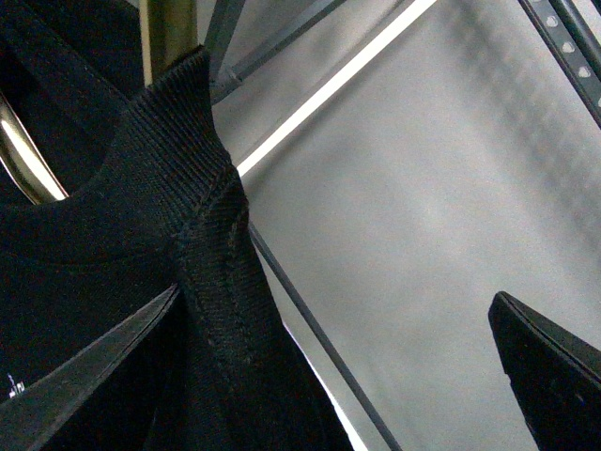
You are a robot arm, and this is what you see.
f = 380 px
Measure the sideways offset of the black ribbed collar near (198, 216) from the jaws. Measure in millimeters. left: 32 mm
